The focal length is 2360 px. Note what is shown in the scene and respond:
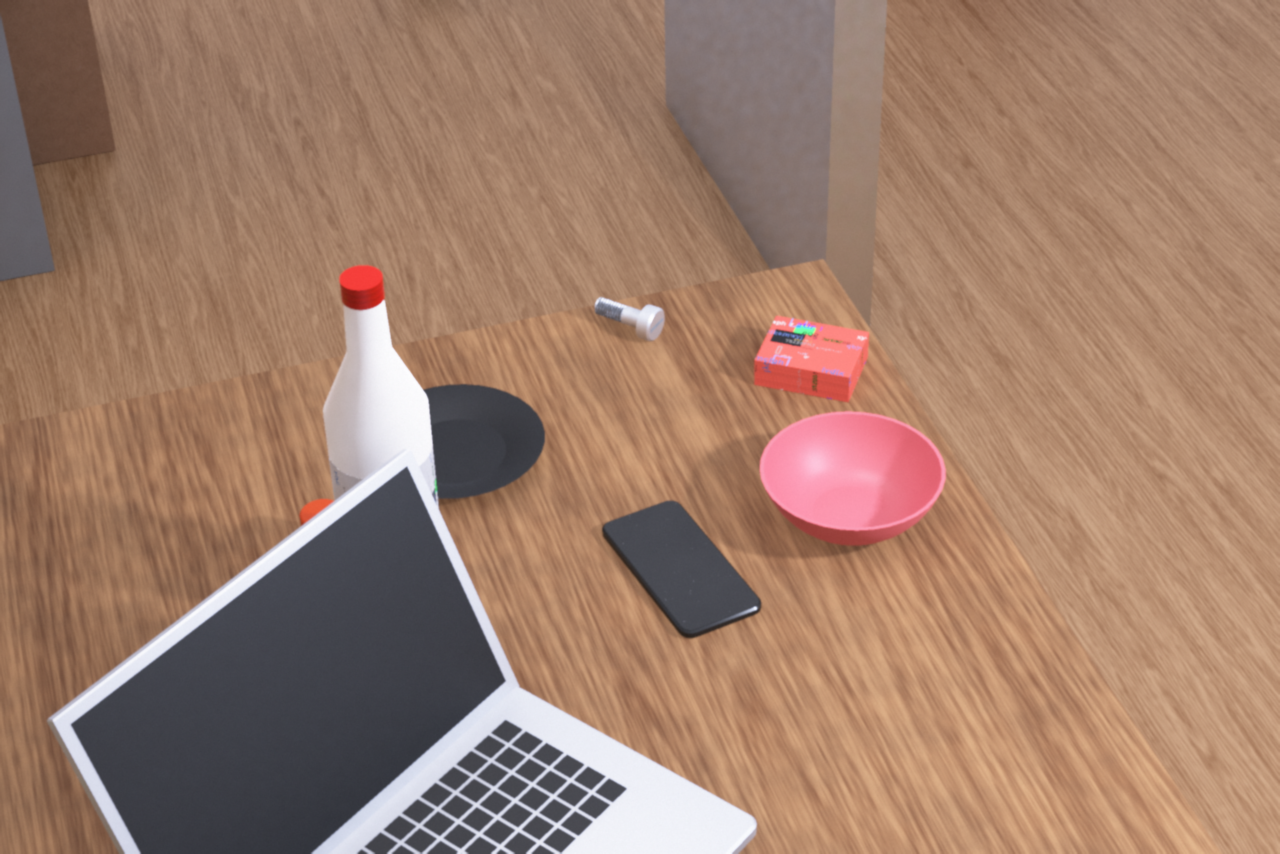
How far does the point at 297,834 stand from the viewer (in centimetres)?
158.6

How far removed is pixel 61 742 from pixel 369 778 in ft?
0.798

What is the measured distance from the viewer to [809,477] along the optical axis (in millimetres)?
1908

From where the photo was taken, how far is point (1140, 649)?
2799 millimetres

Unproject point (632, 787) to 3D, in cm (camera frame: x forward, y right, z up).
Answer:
(164.8, -0.5, -25.2)

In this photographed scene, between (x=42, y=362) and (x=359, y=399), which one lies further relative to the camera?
(x=42, y=362)

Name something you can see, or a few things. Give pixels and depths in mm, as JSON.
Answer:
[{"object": "plate", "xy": [480, 438], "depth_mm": 1965}, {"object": "phone", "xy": [681, 569], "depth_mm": 1828}]

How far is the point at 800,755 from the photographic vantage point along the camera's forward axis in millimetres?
1684

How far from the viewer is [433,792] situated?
5.401ft

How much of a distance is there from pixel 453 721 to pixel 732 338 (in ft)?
1.740

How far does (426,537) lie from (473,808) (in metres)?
0.192

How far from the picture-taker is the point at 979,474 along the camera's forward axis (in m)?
3.056

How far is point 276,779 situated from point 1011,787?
0.511 m

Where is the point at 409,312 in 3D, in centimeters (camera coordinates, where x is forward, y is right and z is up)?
(335.9, -32.8, 16.3)

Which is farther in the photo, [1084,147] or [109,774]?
[1084,147]

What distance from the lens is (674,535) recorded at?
185.9cm

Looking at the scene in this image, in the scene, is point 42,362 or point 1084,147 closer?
point 42,362

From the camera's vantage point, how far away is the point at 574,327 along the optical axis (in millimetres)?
2091
